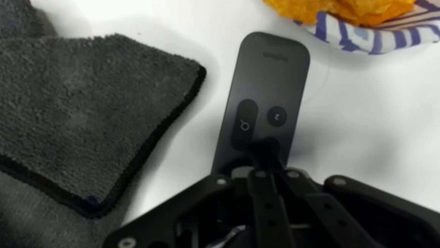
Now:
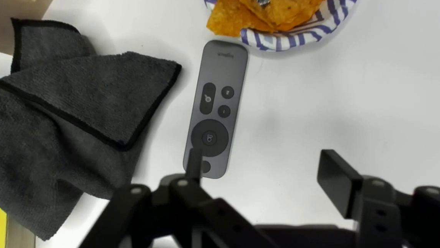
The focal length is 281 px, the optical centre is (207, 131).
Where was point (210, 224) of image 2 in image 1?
on the gripper
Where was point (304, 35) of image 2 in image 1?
[419, 29]
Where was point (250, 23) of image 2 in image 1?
[331, 5]
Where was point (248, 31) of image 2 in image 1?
[327, 16]
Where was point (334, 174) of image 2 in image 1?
on the gripper
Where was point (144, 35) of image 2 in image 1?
[144, 17]
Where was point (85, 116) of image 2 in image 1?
[24, 151]
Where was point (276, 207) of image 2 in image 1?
out of view
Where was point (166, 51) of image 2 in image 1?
[179, 46]
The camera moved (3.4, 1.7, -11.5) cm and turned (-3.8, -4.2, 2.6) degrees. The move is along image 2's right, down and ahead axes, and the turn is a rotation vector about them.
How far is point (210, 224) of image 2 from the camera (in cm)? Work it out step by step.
Match in image 1: it moves with the camera, so can't triangulate
Estimated depth ≈ 8.8 cm
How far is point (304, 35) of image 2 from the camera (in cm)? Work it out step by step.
Match in image 1: (419, 29)
Lens distortion: small
Without the rotation = (419, 29) rotated by (3.8, 4.2, -2.6) degrees = (454, -11)
Disparity in x = 454 − 304 = 150 px
Pixels from centre = 454 − 207 = 247 px
Depth = (focal length × move right − pixels from centre × move ahead) / disparity = (281 × 3.4 − 247 × (-11.5)) / 150 = (955.4 − (-2840.5)) / 150 = 3795.9 / 150 = 25.3 cm
